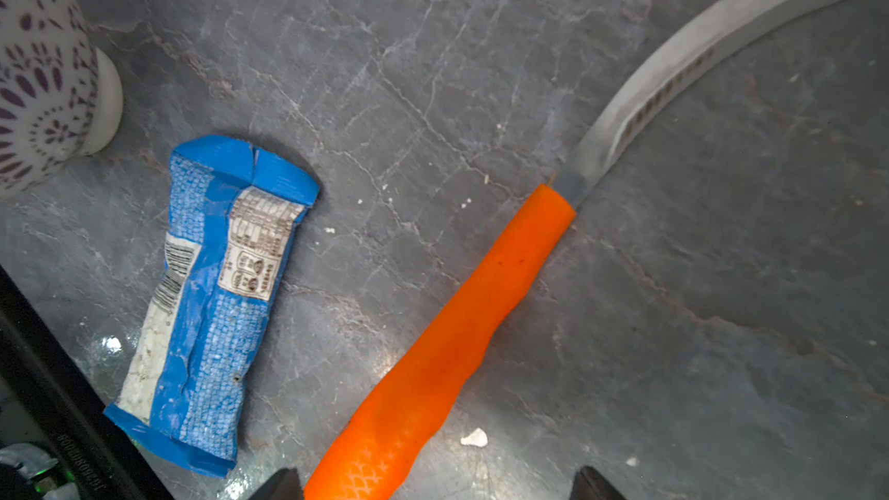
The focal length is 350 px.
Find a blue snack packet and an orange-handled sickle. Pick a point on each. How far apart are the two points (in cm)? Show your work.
Blue snack packet: pixel (244, 195), depth ≈ 13.4 cm
Orange-handled sickle: pixel (365, 465), depth ≈ 12.4 cm
Gap across the image ≈ 10.4 cm
Depth gap = 13.4 − 12.4 = 1.0 cm
Straight-line distance = √(gap across the image² + depth gap²) = √(10.4² + 1.0²) = 10.4 cm
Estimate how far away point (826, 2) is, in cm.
10.3
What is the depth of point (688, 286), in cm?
11.6
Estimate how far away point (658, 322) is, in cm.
11.9
